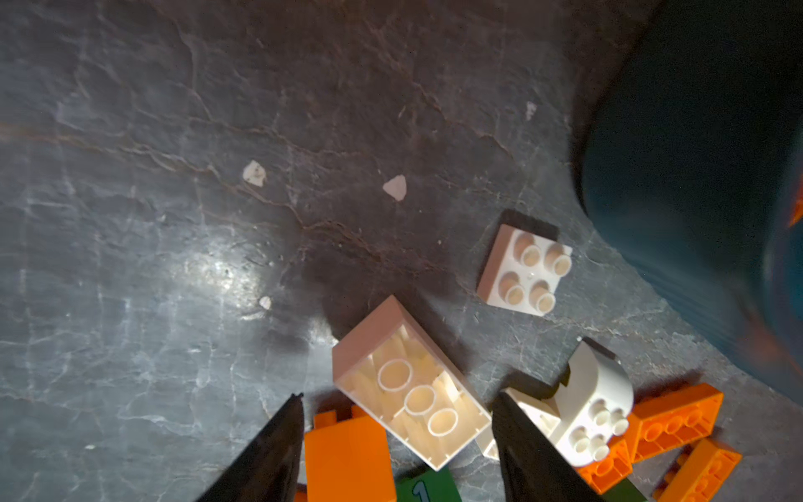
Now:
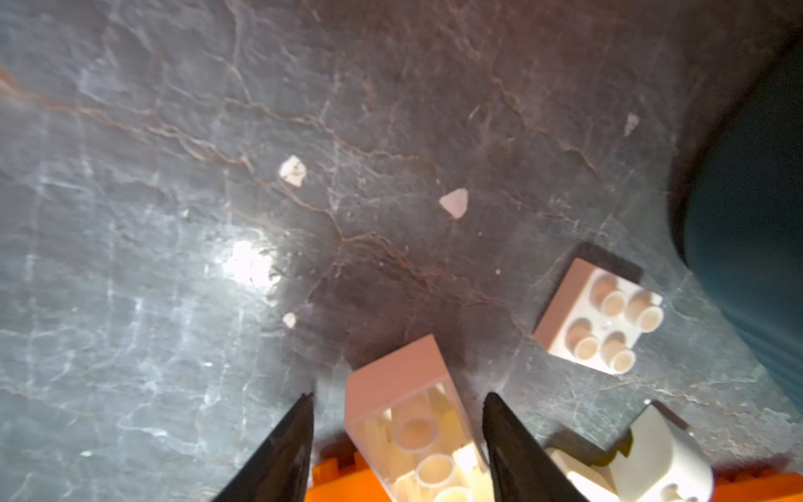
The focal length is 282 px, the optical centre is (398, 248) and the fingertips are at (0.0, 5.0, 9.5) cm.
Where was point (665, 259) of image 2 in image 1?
[575, 217]
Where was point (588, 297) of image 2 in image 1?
[512, 254]
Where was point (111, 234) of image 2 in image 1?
[97, 244]
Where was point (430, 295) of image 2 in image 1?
[385, 268]
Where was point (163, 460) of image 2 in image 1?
[163, 443]
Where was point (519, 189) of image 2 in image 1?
[447, 172]
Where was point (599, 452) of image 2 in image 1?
[547, 387]
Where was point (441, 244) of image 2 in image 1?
[389, 224]
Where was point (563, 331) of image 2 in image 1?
[496, 284]
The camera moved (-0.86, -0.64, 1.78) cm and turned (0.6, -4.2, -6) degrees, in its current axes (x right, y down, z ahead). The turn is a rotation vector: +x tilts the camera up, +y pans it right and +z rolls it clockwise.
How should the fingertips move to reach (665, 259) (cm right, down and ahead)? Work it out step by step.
In image 1: (575, 217)
Lens distortion: small
Corrected for the turn = (575, 217) rotated by (-0.6, 4.2, 6) degrees = (607, 239)
Shift in x = 607 - 665 = -58 px
Pixels from centre = 607 - 398 = 209 px
Depth = (focal length × move right - pixels from centre × move ahead) / shift = (282 × (-0.86) - 209 × 1.78) / (-58) = (-242.52 - 372.02) / (-58) = -614.54 / (-58) = 10.6 cm
Right of the camera = (x - centre x) × depth / focal length = (665 - 398) × 10.6 / 282 = 10.0 cm
Down from the camera = (y - centre y) × depth / focal length = (259 - 248) × 10.6 / 282 = 0.4 cm
Offset = (right, down, depth) - fingertips = (10.0, 0.4, 10.6) - (0.0, 5.0, 9.5) = (10.0, -4.6, 1.1) cm
Would closing now pinch that exact spot? no
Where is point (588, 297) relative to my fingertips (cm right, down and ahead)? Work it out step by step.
In image 1: (512, 254)
Lens distortion: small
Corrected for the turn = (512, 254) rotated by (-0.6, 4.2, 6) degrees = (535, 271)
Shift in x = 535 - 588 = -53 px
Pixels from centre = 535 - 398 = 137 px
Depth = (focal length × move right - pixels from centre × move ahead) / shift = (282 × (-0.86) - 137 × 1.78) / (-53) = (-242.52 - 243.86) / (-53) = -486.38 / (-53) = 9.2 cm
Right of the camera = (x - centre x) × depth / focal length = (588 - 398) × 9.2 / 282 = 6.2 cm
Down from the camera = (y - centre y) × depth / focal length = (297 - 248) × 9.2 / 282 = 1.6 cm
Offset = (right, down, depth) - fingertips = (6.2, 1.6, 9.2) - (0.0, 5.0, 9.5) = (6.2, -3.4, -0.3) cm
Would closing now pinch that exact spot? no
